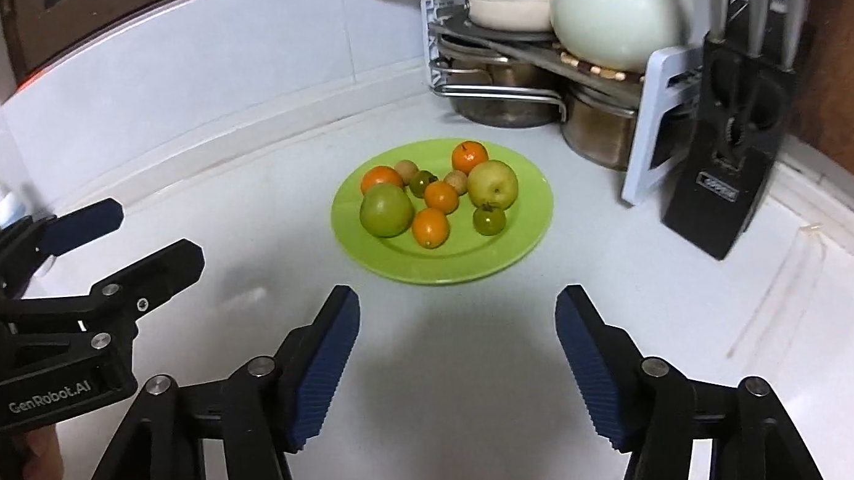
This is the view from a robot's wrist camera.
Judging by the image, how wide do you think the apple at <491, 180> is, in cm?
Maybe 4.8 cm.
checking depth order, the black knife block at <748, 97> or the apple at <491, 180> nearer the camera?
The black knife block is nearer.
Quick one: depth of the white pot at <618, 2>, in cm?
28.8 cm or so.
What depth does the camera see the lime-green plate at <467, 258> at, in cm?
31.7 cm.
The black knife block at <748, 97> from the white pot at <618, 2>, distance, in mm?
I get 142 mm.
